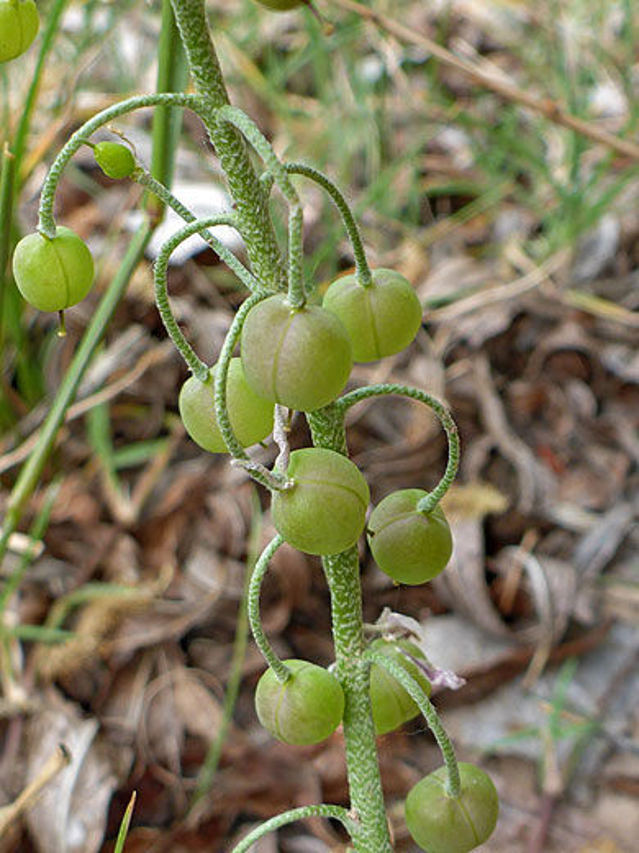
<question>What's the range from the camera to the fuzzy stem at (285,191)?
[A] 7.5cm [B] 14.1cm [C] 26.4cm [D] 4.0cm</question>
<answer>[A] 7.5cm</answer>
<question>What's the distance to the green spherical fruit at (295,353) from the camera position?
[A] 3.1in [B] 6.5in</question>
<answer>[A] 3.1in</answer>
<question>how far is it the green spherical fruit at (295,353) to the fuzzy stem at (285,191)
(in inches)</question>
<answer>0.4in</answer>
